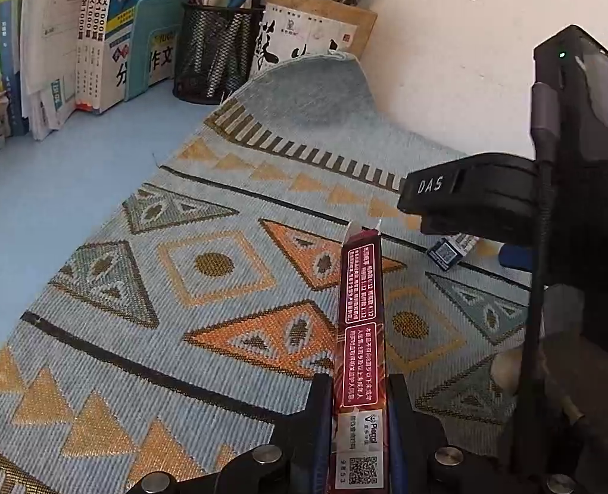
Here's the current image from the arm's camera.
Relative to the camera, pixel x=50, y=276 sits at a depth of 6 inches.
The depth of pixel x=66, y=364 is 5 inches.
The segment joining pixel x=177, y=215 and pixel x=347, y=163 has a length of 6 inches.
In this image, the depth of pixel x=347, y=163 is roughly 11 inches.
